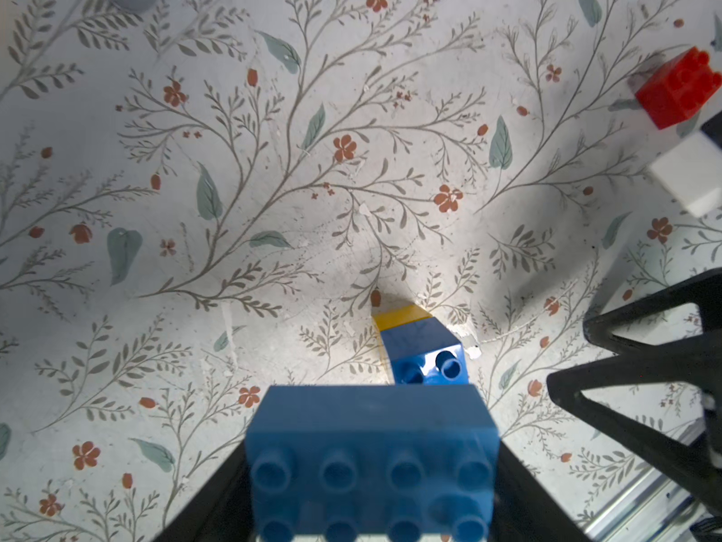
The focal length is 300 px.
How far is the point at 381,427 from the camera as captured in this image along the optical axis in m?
0.066

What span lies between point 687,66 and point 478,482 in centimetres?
28.4

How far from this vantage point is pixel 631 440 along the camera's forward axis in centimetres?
13.5

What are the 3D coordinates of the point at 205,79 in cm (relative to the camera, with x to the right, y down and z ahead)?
(-9.6, -11.0, 18.9)

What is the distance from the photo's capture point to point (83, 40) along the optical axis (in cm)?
18.3

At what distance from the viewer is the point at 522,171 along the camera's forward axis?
0.685ft

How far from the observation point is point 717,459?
0.111 metres

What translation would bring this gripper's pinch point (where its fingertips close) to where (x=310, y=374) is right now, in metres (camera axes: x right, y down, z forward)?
(-0.036, 0.014, 0.109)

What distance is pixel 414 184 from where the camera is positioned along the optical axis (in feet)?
0.667

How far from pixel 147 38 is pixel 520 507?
0.269 meters

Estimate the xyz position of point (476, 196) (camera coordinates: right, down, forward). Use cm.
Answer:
(8.0, -4.8, 20.7)

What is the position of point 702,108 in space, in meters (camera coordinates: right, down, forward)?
(0.252, -0.112, 0.217)

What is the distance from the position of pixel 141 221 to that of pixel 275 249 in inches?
3.24

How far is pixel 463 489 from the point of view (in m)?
0.067

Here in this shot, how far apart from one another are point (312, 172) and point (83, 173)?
13.6cm

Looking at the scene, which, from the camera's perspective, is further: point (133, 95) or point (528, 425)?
point (528, 425)

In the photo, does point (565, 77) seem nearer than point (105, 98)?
No

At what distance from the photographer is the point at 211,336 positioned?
198mm

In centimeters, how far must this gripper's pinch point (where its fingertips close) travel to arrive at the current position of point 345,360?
11.1

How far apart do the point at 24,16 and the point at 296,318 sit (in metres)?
0.226

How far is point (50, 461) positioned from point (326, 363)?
0.178 metres

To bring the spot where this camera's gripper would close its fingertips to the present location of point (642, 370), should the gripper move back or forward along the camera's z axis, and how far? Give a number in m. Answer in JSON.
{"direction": "forward", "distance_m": 0.031}

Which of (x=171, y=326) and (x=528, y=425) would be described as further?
(x=528, y=425)

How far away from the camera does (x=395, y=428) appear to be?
0.066m

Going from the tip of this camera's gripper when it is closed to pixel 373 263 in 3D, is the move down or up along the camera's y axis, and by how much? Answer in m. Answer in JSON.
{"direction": "up", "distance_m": 0.055}
